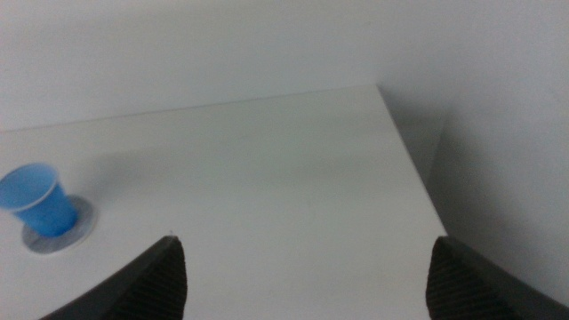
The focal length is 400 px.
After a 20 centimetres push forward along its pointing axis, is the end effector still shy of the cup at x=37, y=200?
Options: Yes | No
Yes
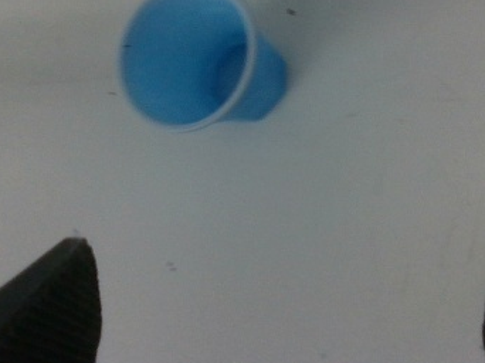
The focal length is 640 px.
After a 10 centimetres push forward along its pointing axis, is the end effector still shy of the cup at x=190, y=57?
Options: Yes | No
Yes
